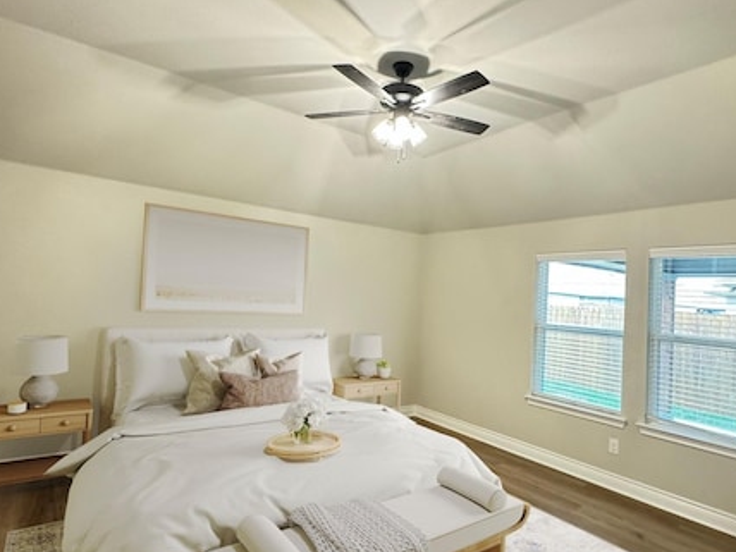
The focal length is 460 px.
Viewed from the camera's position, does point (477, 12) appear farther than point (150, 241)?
No

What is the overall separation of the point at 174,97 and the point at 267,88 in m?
0.63

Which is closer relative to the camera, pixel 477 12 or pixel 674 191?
pixel 477 12

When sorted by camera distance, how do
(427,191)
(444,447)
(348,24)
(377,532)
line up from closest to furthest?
(377,532)
(348,24)
(444,447)
(427,191)

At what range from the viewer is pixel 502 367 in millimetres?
4600

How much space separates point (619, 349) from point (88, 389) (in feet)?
14.1

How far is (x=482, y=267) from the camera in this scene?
489 centimetres

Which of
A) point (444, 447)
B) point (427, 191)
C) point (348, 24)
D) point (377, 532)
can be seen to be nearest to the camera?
point (377, 532)

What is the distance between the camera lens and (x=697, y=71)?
2518mm

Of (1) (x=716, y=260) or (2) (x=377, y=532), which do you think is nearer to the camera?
(2) (x=377, y=532)

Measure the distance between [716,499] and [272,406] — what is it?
3074mm

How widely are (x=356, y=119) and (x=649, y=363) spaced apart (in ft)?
9.70

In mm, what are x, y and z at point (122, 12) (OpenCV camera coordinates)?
(-1205, -1293, 2305)

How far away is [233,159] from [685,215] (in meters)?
3.50

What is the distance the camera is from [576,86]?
2779mm

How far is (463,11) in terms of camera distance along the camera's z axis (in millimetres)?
2106

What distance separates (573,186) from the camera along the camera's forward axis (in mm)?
3740

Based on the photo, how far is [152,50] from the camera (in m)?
2.65

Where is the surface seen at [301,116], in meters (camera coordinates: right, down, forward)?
(-0.51, -1.23, 3.57)

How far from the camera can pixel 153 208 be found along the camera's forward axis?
3.91 meters

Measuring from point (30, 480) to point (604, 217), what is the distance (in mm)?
4767

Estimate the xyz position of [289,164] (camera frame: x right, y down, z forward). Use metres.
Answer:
(-0.67, -0.96, 4.01)

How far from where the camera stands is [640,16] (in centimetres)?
207
